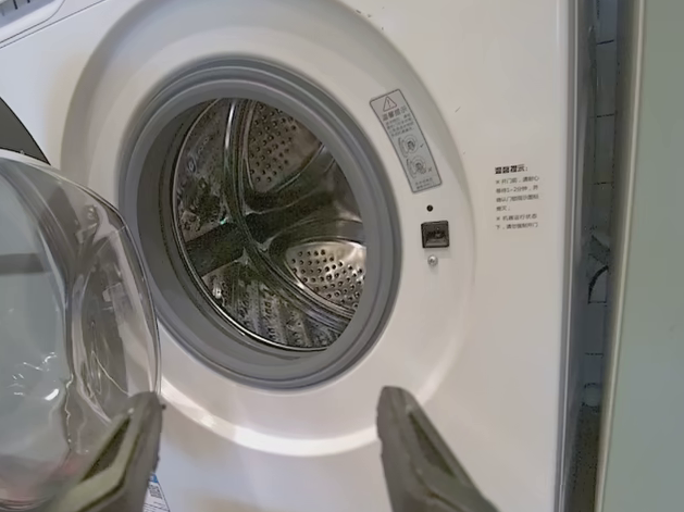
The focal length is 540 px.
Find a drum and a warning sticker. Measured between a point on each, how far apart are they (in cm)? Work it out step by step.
Drum: at (275, 244), depth ≈ 86.6 cm
Warning sticker: at (406, 139), depth ≈ 42.8 cm
Difference in the image plane ≈ 9.8 cm
Depth difference = 86.6 − 42.8 = 43.8 cm
Total distance = √(difference in the image plane² + depth difference²) = √(9.8² + 43.8²) = 44.9 cm
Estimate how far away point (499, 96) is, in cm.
36.8
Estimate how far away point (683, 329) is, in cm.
38.0
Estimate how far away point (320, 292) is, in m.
0.840
